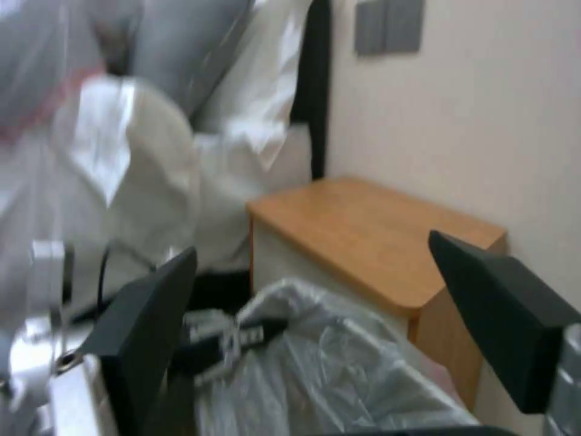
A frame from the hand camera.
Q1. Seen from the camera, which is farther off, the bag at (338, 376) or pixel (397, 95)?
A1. Pixel (397, 95) is farther.

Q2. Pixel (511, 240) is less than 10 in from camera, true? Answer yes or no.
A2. no

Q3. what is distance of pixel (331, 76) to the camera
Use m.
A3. I'd estimate 0.82 m.

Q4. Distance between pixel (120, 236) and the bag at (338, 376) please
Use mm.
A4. I'd say 404 mm.

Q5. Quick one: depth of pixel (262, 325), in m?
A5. The camera is 0.34 m from pixel (262, 325).

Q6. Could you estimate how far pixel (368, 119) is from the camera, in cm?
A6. Estimated at 75 cm.

